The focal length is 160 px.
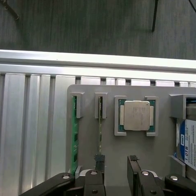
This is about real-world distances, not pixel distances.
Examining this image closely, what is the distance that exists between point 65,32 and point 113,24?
0.339 m

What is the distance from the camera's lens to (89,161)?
0.242 metres

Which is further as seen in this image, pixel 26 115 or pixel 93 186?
pixel 26 115

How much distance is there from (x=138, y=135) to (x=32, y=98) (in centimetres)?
17.7

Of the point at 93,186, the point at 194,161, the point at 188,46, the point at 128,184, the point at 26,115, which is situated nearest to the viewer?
the point at 93,186

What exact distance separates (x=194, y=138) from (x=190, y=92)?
8.7cm

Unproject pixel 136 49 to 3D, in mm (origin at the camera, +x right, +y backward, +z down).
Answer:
(267, -1097, -337)

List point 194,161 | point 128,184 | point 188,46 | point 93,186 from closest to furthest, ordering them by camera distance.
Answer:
point 93,186, point 194,161, point 128,184, point 188,46

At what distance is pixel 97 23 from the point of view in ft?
3.645

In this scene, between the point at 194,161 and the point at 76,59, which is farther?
the point at 76,59

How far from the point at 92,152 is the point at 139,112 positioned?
92 millimetres

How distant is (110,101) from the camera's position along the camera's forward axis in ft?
0.806

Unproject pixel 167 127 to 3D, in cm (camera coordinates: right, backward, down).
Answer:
(10.8, -24.2, 4.6)

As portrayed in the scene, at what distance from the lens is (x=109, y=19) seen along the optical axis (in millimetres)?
1112

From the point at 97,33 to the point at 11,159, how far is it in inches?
40.00

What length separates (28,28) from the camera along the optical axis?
1118 mm

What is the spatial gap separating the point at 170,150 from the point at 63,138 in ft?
0.548

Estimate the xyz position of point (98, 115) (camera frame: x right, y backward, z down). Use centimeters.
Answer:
(0.1, -22.4, 2.5)

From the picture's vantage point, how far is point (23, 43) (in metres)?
1.112

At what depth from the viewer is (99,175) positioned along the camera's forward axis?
3.98 inches

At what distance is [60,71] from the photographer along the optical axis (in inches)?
10.25

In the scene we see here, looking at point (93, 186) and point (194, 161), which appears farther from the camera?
point (194, 161)

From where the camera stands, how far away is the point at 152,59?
0.842ft
